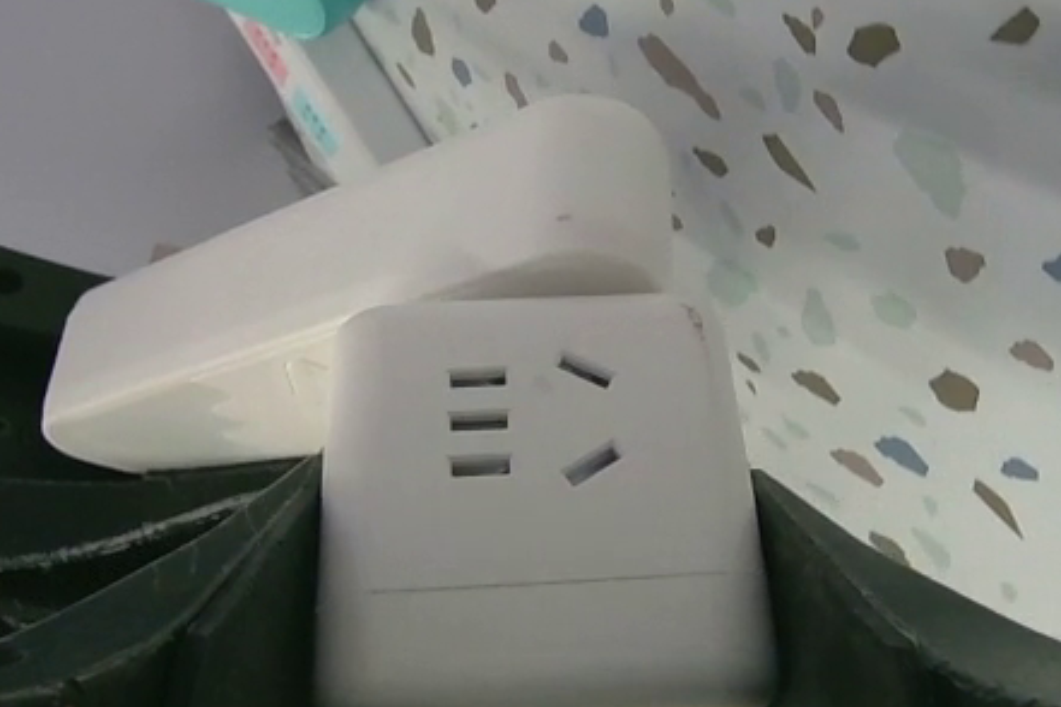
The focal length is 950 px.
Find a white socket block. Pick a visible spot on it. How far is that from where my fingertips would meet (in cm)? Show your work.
Where the fingertips would meet: at (546, 473), depth ≈ 14.9 cm
White socket block: at (544, 583), depth ≈ 11.0 cm
Forward = object depth - fingertip depth = 11.0 - 14.9 = -3.9 cm
Right of the fingertips ≈ 0.0 cm
Down from the fingertips ≈ 0.8 cm
Distance = sqrt(forward^2 + right^2 + down^2) = sqrt((-3.9)^2 + 0.0^2 + 0.8^2) = 4.0 cm
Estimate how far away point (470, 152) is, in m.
0.148
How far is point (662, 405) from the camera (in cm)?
12.2
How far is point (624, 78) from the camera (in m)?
0.268
